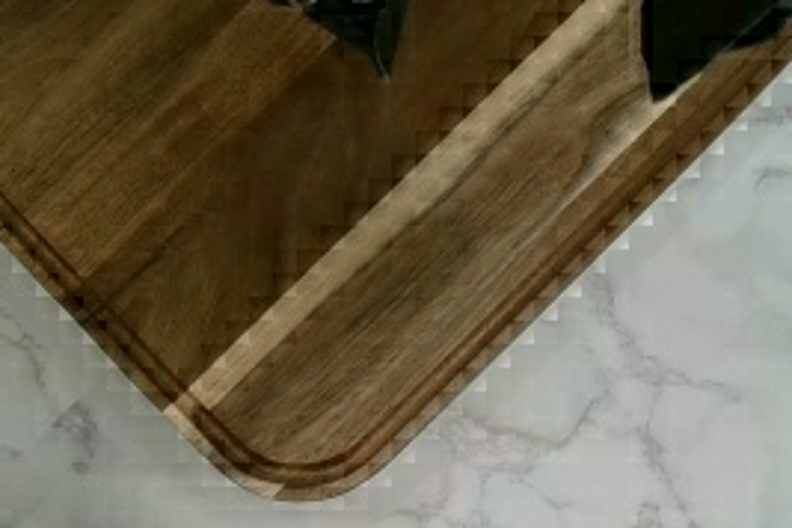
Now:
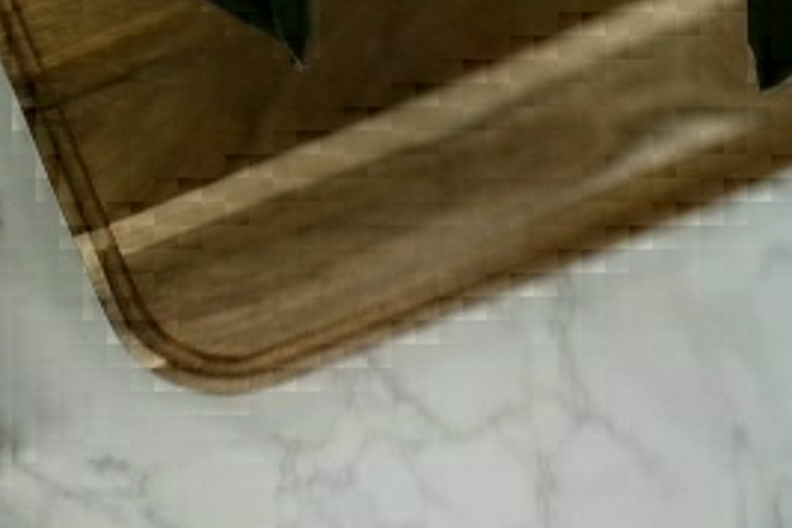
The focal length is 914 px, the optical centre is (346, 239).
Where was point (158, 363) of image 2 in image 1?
[277, 490]
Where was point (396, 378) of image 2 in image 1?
[484, 415]
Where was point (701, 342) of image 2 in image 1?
[732, 275]
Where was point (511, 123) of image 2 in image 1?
[489, 159]
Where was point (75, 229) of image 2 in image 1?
[161, 404]
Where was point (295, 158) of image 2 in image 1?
[325, 262]
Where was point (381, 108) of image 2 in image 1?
[375, 193]
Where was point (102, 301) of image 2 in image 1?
[207, 456]
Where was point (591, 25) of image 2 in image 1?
[520, 51]
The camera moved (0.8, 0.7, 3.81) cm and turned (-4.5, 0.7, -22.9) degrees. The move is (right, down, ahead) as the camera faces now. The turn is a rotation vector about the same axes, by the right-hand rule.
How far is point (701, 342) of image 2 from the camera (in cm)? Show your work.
Same point in image 1: (732, 275)
Lens distortion: small
Corrected for the turn = (732, 275) rotated by (4.5, -0.7, 22.9) degrees = (687, 349)
Disparity in x = 687 - 701 = -14 px
Pixels from centre = 687 - 346 = 341 px
Depth = (focal length × move right - pixels from centre × move ahead) / disparity = (914 × 0.8 - 341 × 3.81) / (-14) = (731.2 - 1299.21) / (-14) = -568.01 / (-14) = 40.6 cm
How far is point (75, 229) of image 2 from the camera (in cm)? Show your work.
Same point in image 1: (161, 404)
Lens distortion: small
Corrected for the turn = (161, 404) rotated by (4.5, -0.7, 22.9) degrees = (116, 247)
Disparity in x = 116 - 75 = 41 px
Pixels from centre = 116 - 346 = -230 px
Depth = (focal length × move right - pixels from centre × move ahead) / disparity = (914 × 0.8 - (-230) × 3.81) / 41 = (731.2 - (-876.3)) / 41 = 1607.5 / 41 = 39.2 cm
